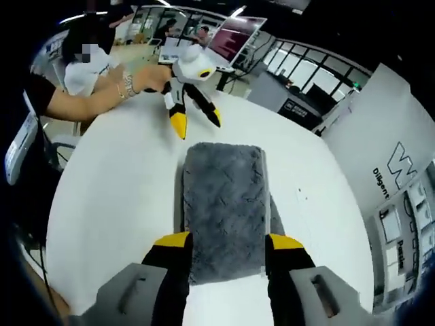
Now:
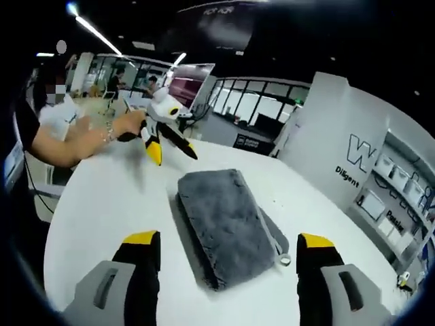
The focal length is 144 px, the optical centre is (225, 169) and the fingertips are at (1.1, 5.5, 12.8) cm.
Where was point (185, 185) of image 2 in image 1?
[194, 157]
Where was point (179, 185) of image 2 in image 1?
[187, 155]
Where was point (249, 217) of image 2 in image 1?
[253, 217]
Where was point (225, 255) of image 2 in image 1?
[207, 252]
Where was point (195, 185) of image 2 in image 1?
[204, 160]
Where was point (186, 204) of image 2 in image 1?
[186, 181]
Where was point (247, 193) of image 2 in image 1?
[262, 186]
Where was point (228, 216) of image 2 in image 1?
[228, 209]
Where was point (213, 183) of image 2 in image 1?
[227, 162]
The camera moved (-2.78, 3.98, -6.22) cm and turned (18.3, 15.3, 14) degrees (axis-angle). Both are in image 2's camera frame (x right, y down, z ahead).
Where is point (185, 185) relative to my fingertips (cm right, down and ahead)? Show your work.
Match in image 1: (194, 157)
Lens distortion: small
With the camera's turn undone = (194, 157) rotated by (-18.3, -15.3, -14) degrees = (152, 219)
Parallax in y = 219 - 185 = 34 px
Pixels from centre = 219 - 169 = 50 px
Depth = (focal length * move down - pixels from centre * move ahead) / parallax = (144 * 3.98 - 50 * (-6.22)) / 34 = (573.12 - (-311)) / 34 = 884.12 / 34 = 26.0 cm
Right of the camera = (x - centre x) * depth / focal length = (185 - 225) * 26.0 / 144 = -7.2 cm
Down from the camera = (y - centre y) * depth / focal length = (185 - 169) * 26.0 / 144 = 2.9 cm
Offset = (right, down, depth) - fingertips = (-7.2, 2.9, 26.0) - (1.1, 5.5, 12.8) = (-8.3, -2.6, 13.2) cm
Is that point where the fingertips would close? no
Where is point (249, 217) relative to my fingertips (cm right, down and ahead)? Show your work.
Match in image 1: (253, 217)
Lens distortion: small
With the camera's turn undone = (253, 217) rotated by (-18.3, -15.3, -14) degrees = (234, 268)
Parallax in y = 268 - 217 = 51 px
Pixels from centre = 268 - 169 = 99 px
Depth = (focal length * move down - pixels from centre * move ahead) / parallax = (144 * 3.98 - 99 * (-6.22)) / 51 = (573.12 - (-615.78)) / 51 = 1188.9 / 51 = 23.3 cm
Right of the camera ≈ 4.2 cm
Down from the camera ≈ 8.2 cm
Offset = (right, down, depth) - fingertips = (4.2, 8.2, 23.3) - (1.1, 5.5, 12.8) = (3.1, 2.7, 10.5) cm
Is that point where the fingertips would close? no
